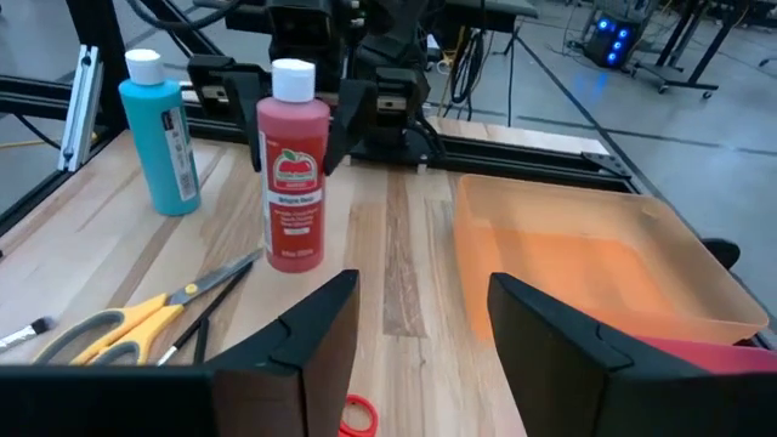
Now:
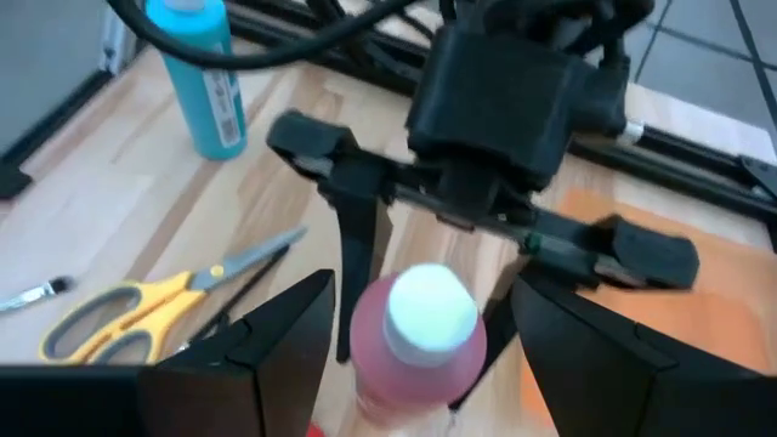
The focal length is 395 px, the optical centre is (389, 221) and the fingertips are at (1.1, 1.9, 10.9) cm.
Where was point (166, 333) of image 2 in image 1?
[152, 341]
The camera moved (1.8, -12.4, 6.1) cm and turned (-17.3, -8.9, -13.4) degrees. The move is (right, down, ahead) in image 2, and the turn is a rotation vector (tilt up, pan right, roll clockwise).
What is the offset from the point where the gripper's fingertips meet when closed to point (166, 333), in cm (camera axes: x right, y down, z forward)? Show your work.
Match in image 1: (152, 341)
Lens distortion: small
With the camera's turn undone = (152, 341) rotated by (17.3, 8.9, 13.4) degrees = (227, 170)
Disparity in y = 170 - 333 = -163 px
Pixels from centre = 170 - 221 = -51 px
Depth = (focal length · move down - pixels from centre · move ahead) / disparity = (395 · (-12.4) - (-51) · 6.1) / (-163) = (-4898 - (-311.1)) / (-163) = -4586.9 / (-163) = 28.1 cm
Right of the camera ≈ -16.0 cm
Down from the camera ≈ 8.1 cm
From the fingertips = (right, down, depth) - fingertips = (-16.0, 8.1, 28.1) - (1.1, 1.9, 10.9) = (-17.1, 6.2, 17.2) cm
Between the fingers? no
